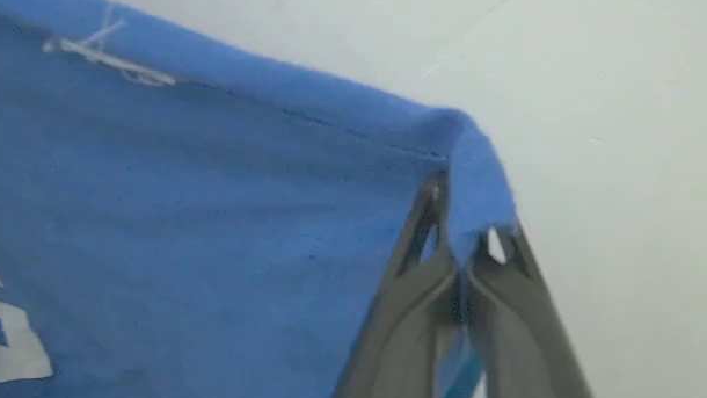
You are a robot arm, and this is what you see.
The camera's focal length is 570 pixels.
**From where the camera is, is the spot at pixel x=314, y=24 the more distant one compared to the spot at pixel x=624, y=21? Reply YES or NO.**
YES

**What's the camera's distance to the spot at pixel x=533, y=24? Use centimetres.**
18.5 cm

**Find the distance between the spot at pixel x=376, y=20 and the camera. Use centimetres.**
20.0 cm

